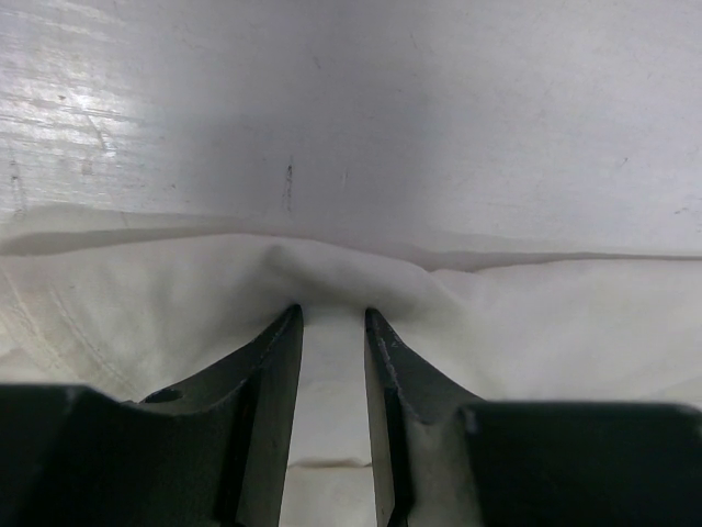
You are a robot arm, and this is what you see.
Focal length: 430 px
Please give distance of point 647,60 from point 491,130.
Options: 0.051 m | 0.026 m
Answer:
0.051 m
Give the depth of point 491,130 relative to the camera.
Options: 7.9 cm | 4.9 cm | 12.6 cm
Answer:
12.6 cm
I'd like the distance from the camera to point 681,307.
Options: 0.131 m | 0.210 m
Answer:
0.210 m
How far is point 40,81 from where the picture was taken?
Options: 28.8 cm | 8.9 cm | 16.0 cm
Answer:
8.9 cm
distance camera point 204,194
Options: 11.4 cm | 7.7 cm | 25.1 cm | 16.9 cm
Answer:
11.4 cm
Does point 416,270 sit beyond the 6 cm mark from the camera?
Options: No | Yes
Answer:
Yes
